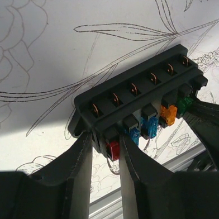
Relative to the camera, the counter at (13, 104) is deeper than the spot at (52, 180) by 0.047 m.
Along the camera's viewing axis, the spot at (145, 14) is 0.130 m out.
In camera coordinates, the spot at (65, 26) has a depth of 0.106 m.
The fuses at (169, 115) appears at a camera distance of 0.153 m.
